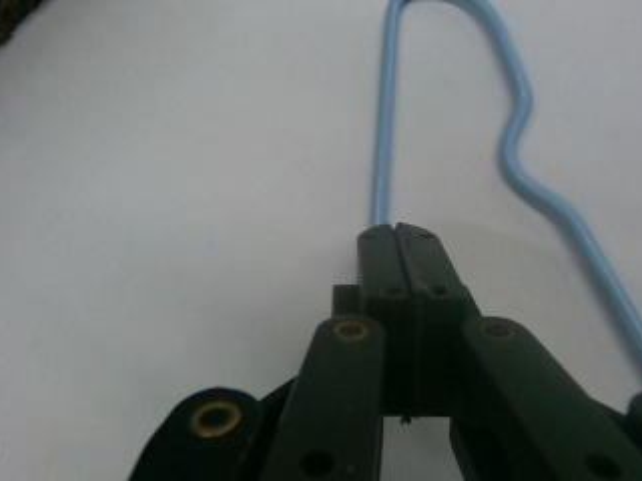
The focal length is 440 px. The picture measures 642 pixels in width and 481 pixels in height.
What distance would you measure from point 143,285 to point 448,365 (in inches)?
3.72

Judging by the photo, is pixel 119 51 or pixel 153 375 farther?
pixel 119 51

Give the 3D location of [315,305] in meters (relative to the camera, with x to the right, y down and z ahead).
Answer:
(-0.001, 0.017, 0.116)

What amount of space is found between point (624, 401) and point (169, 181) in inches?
5.35

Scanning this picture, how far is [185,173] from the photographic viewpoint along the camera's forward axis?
0.14 meters

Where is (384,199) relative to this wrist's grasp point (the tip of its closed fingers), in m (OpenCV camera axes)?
(0.000, -0.018, 0.009)

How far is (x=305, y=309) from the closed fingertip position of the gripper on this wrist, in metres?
0.03

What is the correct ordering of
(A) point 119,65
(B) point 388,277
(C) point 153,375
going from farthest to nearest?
(A) point 119,65, (C) point 153,375, (B) point 388,277

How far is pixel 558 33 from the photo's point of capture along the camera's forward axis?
0.12 meters

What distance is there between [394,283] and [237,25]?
0.391 feet

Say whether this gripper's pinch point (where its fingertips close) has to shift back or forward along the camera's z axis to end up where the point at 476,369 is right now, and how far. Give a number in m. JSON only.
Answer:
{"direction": "back", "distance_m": 0.052}

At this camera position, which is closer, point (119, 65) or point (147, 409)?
point (147, 409)

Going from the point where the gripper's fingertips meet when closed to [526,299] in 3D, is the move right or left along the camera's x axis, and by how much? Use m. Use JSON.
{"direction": "right", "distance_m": 0.033}

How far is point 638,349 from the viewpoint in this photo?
0.10 meters

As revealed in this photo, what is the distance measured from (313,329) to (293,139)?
0.06 meters

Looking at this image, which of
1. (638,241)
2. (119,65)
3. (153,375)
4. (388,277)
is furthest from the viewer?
(119,65)

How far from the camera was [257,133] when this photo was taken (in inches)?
5.38

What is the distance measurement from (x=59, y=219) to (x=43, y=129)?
0.04 m

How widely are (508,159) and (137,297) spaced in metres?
0.11

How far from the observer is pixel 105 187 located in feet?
0.47

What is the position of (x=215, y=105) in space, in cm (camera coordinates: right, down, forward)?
(-3.4, -4.4, 14.3)

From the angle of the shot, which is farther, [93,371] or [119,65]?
[119,65]

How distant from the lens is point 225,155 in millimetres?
137

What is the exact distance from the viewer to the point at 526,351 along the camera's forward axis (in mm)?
60

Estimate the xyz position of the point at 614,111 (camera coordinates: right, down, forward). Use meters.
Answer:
(0.080, -0.035, 0.112)

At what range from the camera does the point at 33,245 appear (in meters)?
0.14

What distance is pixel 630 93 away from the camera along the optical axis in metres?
0.11
